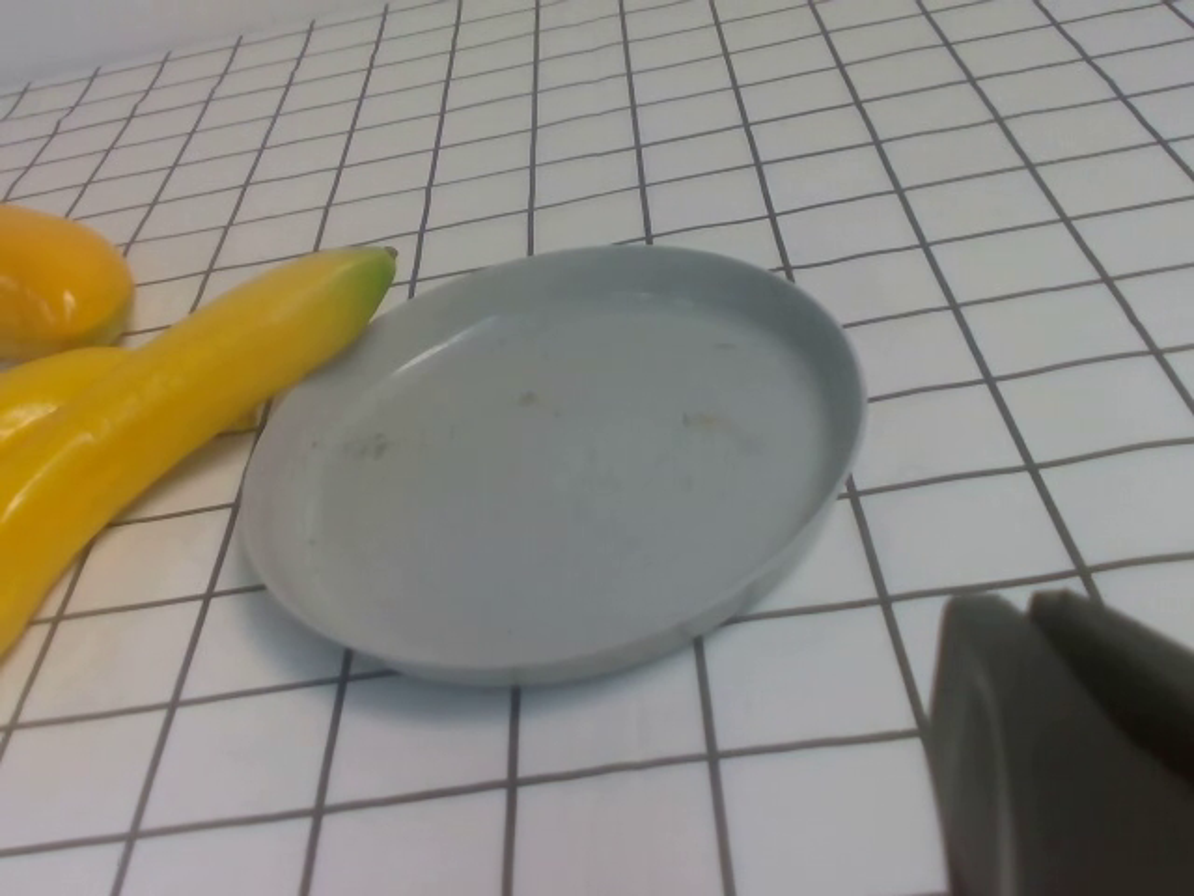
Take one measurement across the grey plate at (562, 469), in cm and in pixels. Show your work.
Real span ≈ 17.9 cm
Opposite edges: (240, 538), (865, 399)
Span in pixels = √((865 - 240)² + (538 - 399)²) = 640 px
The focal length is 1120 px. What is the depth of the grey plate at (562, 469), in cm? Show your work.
Depth = focal length · real span / span in pixels = 1120 · 17.9 / 640 = 31.3 cm
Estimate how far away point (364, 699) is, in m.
0.289
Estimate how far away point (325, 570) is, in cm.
32.3
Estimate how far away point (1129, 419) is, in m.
0.312
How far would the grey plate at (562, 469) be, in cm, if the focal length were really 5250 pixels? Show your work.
Depth = focal length · real span / span in pixels = 5250 · 17.9 / 640 = 146.8 cm
